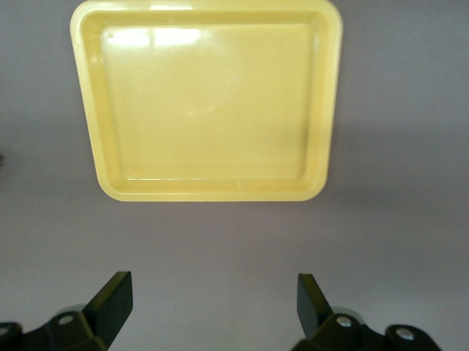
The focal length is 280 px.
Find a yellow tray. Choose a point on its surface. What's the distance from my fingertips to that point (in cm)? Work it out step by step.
Where the fingertips would meet: at (217, 279), depth ~ 16.4 cm
Yellow tray: at (209, 94), depth ~ 39.8 cm
Forward = object depth - fingertip depth = 39.8 - 16.4 = 23.4 cm
Right of the fingertips ~ -2.7 cm
Down from the fingertips ~ -17.5 cm
Straight-line distance = sqrt(forward**2 + right**2 + down**2) = sqrt(23.4**2 + (-2.7)**2 + (-17.5)**2) = 29.3 cm
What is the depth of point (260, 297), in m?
0.515
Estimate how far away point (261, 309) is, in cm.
52.4
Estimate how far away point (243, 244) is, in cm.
47.8
